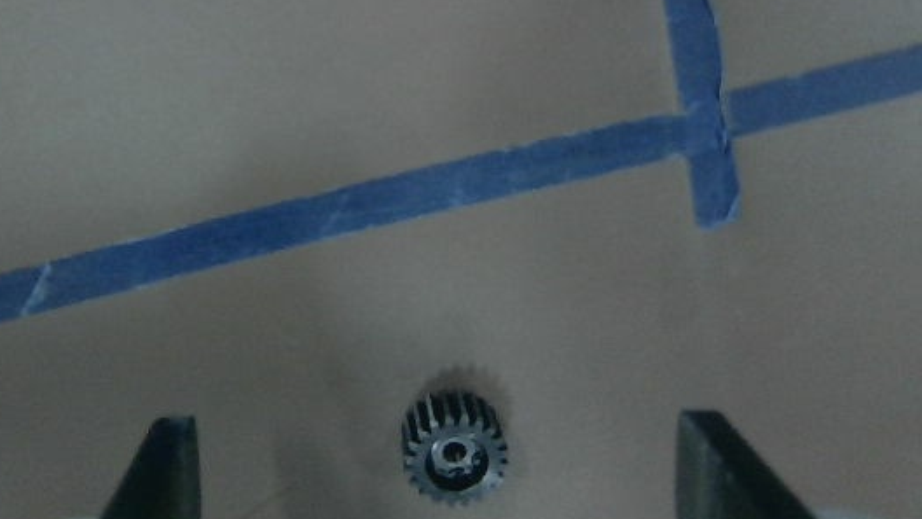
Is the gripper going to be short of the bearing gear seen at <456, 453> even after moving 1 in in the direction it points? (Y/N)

N.

